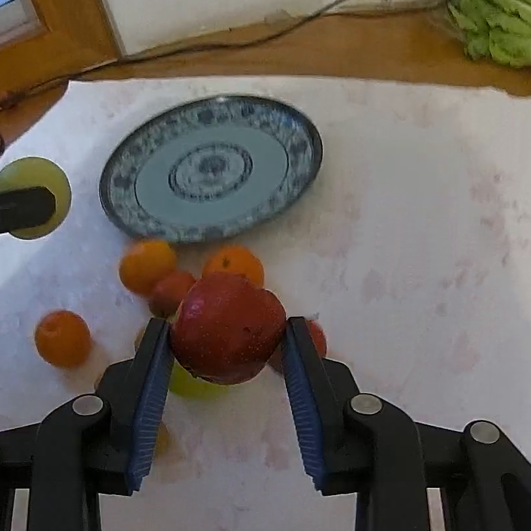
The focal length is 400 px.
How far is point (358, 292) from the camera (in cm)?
22.9
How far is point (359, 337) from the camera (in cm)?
21.1
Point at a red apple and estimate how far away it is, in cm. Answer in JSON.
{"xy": [230, 324], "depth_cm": 10.4}
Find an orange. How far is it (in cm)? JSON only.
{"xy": [147, 262], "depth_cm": 24.0}
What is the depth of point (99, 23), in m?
0.500
